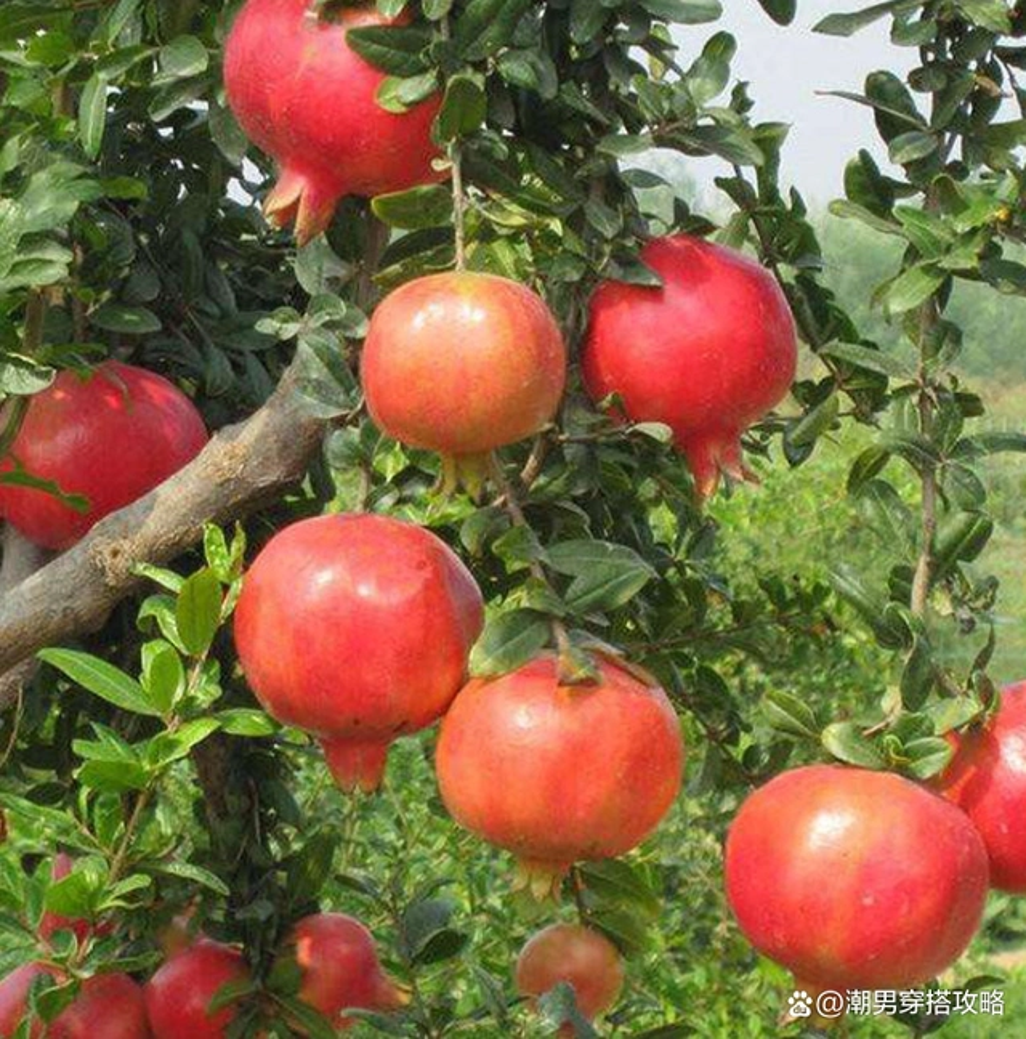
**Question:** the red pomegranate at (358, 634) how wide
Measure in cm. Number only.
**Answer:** 9.2

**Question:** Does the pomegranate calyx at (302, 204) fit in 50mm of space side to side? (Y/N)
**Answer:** Y

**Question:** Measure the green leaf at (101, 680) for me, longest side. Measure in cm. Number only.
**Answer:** 5.2

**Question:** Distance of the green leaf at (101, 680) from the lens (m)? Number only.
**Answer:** 1.159

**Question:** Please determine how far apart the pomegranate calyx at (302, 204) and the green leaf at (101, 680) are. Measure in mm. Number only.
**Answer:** 208

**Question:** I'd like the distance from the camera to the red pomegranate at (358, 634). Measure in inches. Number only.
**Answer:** 39.7

